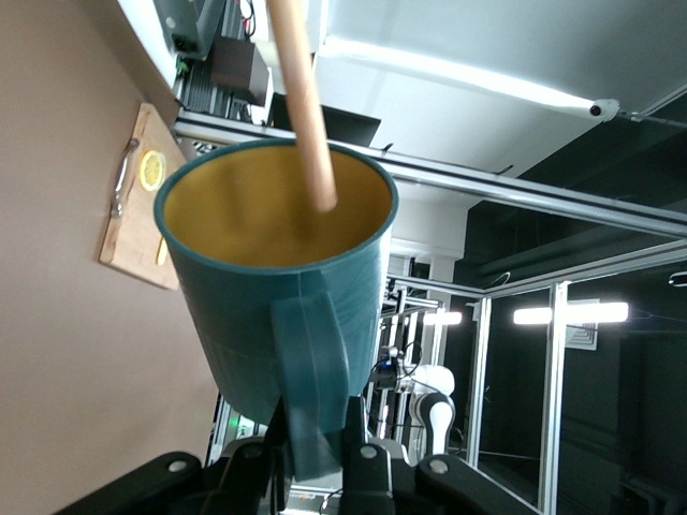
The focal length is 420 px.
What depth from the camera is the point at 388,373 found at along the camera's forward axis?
127.1cm

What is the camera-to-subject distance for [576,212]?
32.19 inches

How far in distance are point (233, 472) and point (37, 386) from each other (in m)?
0.481

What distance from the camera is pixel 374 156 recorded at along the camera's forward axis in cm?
74.8

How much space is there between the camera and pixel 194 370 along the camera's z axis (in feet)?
4.122

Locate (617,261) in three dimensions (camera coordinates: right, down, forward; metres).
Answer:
(0.764, -0.002, 1.164)

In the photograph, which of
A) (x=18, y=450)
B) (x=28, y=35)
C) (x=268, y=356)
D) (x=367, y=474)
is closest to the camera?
(x=367, y=474)

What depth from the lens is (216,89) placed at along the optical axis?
2.561 feet

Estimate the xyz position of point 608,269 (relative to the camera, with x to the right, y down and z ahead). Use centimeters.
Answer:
(76.2, 2.3, 120.5)

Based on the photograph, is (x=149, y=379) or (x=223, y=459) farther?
(x=149, y=379)

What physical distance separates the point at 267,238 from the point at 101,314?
512 millimetres

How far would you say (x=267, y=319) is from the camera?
0.385 ft

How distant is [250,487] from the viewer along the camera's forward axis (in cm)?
9.5

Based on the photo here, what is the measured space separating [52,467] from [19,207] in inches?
13.54

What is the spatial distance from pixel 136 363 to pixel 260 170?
2.363 feet

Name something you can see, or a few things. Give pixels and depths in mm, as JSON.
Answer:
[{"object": "peg", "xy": [305, 102], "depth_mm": 131}]

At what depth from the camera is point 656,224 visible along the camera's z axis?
0.845 meters

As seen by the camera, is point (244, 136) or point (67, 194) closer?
point (67, 194)
